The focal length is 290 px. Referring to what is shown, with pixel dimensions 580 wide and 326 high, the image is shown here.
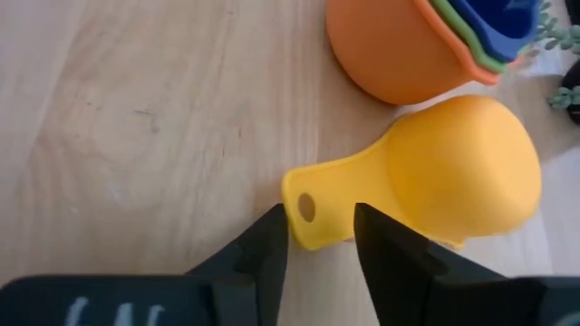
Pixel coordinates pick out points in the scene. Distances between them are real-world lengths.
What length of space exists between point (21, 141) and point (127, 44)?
1.70 inches

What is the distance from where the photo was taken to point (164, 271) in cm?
8.6

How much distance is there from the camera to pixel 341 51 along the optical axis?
0.442 feet

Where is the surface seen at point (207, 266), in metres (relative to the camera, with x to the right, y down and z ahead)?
(-0.018, 0.021, 0.061)

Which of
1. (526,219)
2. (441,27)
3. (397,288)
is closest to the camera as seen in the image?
(397,288)

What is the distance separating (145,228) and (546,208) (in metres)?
0.254

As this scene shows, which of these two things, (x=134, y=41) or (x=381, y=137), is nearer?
(x=134, y=41)

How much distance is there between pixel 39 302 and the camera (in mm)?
36

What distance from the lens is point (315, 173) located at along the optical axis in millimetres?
113

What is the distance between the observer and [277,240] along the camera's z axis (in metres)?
0.077

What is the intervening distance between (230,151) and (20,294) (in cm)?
7.4

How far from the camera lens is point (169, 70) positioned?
0.102 metres

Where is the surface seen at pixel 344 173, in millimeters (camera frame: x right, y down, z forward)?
(22, 4, 121)

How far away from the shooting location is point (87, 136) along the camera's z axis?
8.6cm

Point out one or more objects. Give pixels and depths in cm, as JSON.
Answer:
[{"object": "yellow cup", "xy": [449, 172], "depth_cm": 11.5}]

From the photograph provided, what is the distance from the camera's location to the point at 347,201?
0.389ft

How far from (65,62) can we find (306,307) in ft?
0.366
